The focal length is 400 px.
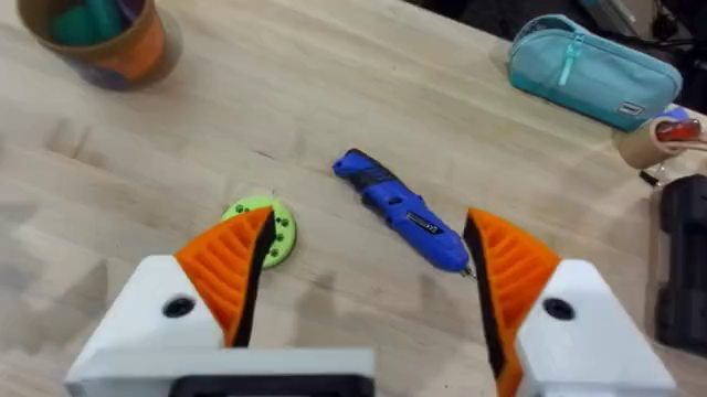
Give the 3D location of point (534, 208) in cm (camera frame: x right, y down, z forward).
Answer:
(24.2, 2.2, 55.7)

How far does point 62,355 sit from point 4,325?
7.1 cm

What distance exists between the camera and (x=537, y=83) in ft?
1.920

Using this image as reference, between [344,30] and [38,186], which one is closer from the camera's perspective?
[38,186]

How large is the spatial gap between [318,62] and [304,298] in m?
0.327

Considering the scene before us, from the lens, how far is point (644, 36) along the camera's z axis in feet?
5.598

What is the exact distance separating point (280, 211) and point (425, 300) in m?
0.212

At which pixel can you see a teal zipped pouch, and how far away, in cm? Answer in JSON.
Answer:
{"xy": [593, 71], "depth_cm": 55.3}

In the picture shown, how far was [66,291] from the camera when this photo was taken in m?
0.456

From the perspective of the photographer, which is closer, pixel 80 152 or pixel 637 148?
pixel 80 152

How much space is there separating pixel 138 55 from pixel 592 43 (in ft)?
1.908

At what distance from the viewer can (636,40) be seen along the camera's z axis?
5.639 feet

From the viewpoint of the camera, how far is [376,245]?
20.25 inches

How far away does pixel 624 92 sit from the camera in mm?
559

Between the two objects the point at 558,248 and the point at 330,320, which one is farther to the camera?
the point at 558,248

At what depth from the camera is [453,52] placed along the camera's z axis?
611 millimetres

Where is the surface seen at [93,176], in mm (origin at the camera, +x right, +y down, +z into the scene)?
(-324, -19, 494)

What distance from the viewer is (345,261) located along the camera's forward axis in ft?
1.652
